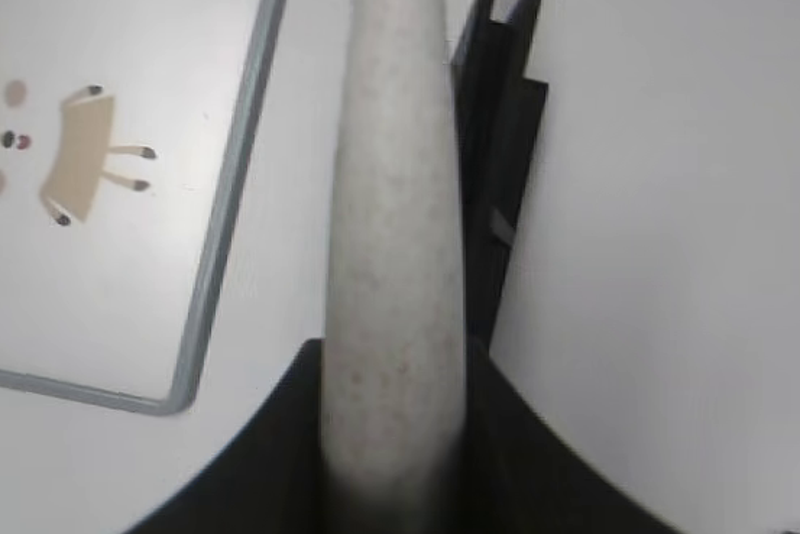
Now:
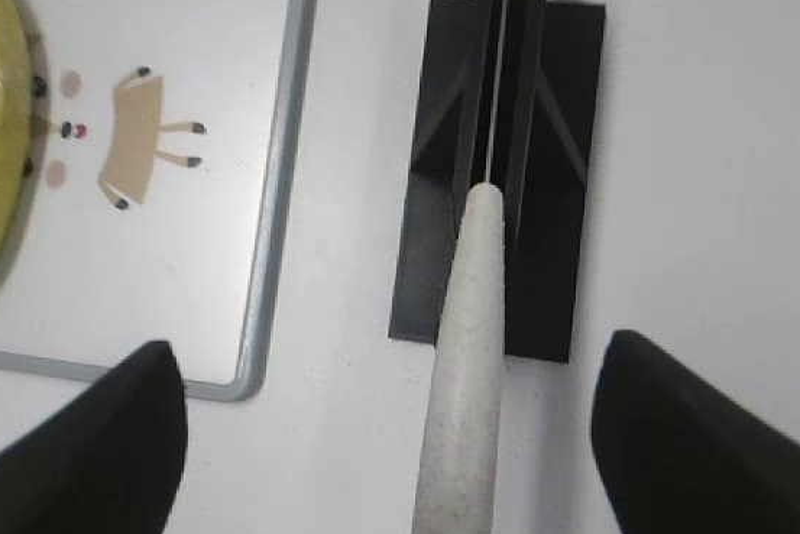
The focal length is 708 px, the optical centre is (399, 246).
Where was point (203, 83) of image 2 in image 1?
[155, 109]
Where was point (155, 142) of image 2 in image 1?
[102, 162]
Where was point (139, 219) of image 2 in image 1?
[79, 236]
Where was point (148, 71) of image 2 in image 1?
[99, 90]
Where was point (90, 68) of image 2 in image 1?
[38, 79]
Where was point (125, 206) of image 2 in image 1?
[65, 222]
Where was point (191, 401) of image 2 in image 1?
[121, 413]
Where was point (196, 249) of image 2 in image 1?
[137, 272]
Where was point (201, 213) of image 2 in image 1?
[146, 238]
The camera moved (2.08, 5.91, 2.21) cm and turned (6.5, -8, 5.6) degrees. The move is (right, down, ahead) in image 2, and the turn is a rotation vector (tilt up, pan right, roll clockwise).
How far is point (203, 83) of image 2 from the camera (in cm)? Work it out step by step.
Match in image 1: (155, 109)
Lens distortion: small
Without the rotation = (155, 109) rotated by (-6.5, 8, -5.6) degrees = (256, 213)
Parallax in y = 213 - 83 = 130 px
Pixels from centre = 213 - 246 = -33 px
Depth = (focal length · move down - pixels from centre · move ahead) / parallax = (708 · 5.91 - (-33) · 2.21) / 130 = (4184.28 - (-72.93)) / 130 = 4257.21 / 130 = 32.7 cm
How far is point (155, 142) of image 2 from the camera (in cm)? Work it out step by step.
Match in image 1: (102, 162)
Lens distortion: small
Without the rotation = (102, 162) rotated by (-6.5, 8, -5.6) degrees = (211, 268)
Parallax in y = 268 - 142 = 126 px
Pixels from centre = 268 - 246 = 22 px
Depth = (focal length · move down - pixels from centre · move ahead) / parallax = (708 · 5.91 - 22 · 2.21) / 126 = (4184.28 - 48.62) / 126 = 4135.66 / 126 = 32.8 cm
